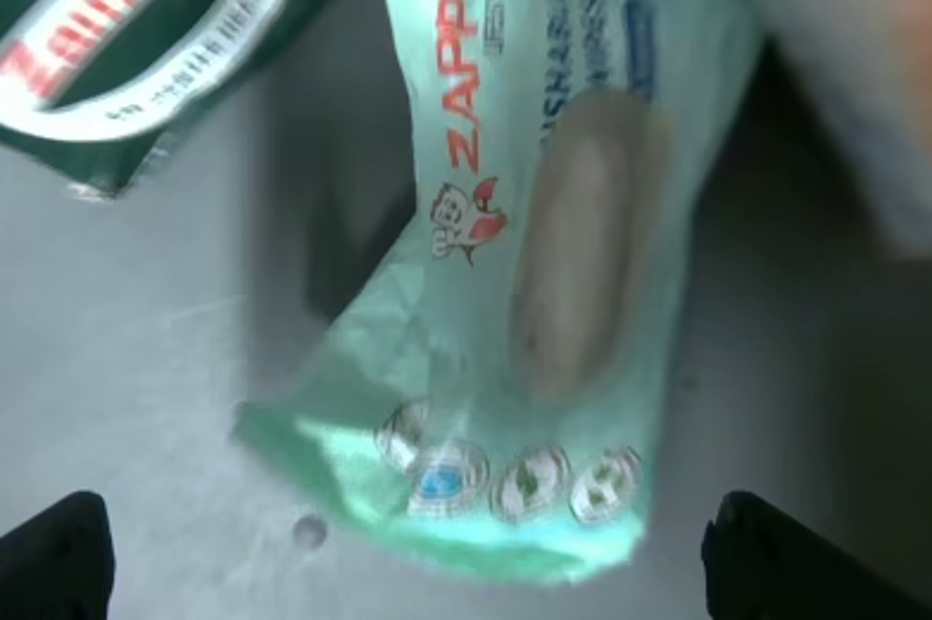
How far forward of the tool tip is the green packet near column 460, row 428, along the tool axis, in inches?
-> 0.8 inches
